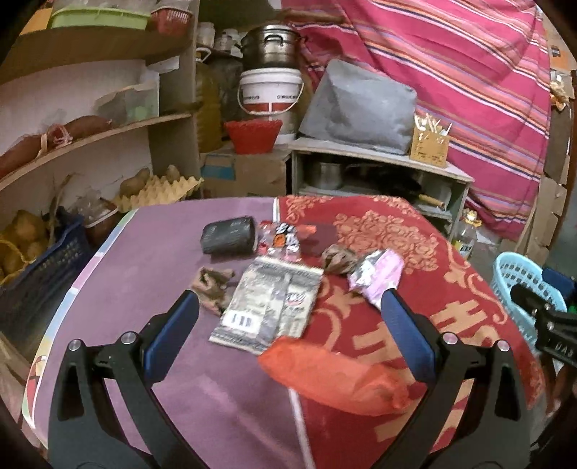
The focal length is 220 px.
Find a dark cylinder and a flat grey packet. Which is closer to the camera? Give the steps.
Dark cylinder: pixel (229, 240), depth: about 31.3 cm
Flat grey packet: pixel (271, 307), depth: about 22.9 cm
Compare the depths: 22.9 < 31.3
Answer: flat grey packet
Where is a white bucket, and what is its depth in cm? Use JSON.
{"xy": [271, 94], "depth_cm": 86.0}
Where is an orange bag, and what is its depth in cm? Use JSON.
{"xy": [335, 375], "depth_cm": 17.4}
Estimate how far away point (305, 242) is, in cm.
35.0
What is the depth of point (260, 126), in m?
0.761
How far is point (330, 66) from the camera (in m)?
0.751
